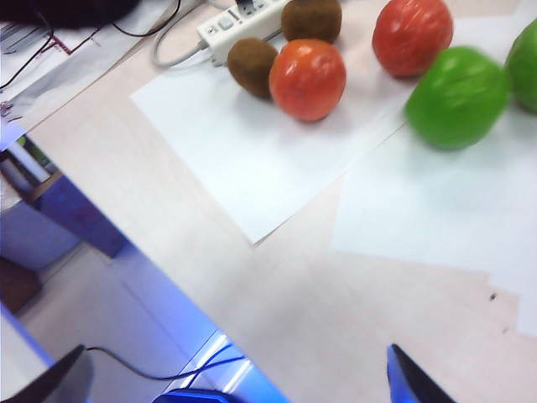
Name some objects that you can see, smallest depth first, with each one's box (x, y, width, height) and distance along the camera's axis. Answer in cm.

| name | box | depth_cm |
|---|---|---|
| green apple | [405, 46, 104, 103] | 29.8 |
| white paper sheet | [332, 0, 205, 335] | 31.7 |
| red tomato | [269, 39, 78, 82] | 35.0 |
| red tomato | [373, 0, 80, 77] | 35.3 |
| white paper sheet | [133, 1, 277, 242] | 39.5 |
| brown kiwi | [227, 38, 51, 59] | 40.2 |
| brown kiwi | [282, 0, 60, 43] | 42.7 |

